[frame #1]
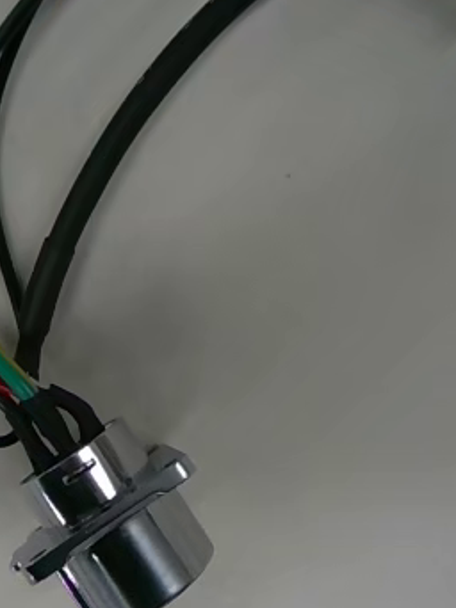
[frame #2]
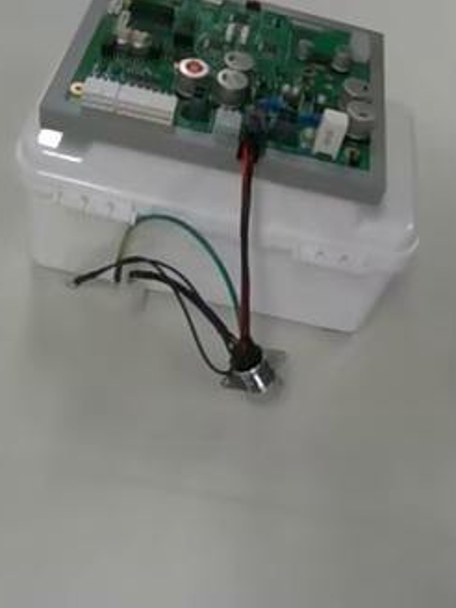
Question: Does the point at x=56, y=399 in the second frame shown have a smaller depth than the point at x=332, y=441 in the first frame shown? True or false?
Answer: false

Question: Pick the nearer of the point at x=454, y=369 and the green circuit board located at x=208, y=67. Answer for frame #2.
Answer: green circuit board located at x=208, y=67

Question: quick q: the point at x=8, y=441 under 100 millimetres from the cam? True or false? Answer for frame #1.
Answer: false

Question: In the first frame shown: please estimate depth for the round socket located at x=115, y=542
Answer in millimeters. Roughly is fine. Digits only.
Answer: 112

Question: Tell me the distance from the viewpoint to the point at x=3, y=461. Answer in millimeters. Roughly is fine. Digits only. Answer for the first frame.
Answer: 137

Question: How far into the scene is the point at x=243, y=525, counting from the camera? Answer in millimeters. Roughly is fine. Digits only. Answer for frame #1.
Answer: 150

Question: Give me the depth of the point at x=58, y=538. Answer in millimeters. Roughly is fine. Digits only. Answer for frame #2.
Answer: 410

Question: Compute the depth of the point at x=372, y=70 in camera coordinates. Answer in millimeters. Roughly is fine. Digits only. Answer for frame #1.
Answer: 125

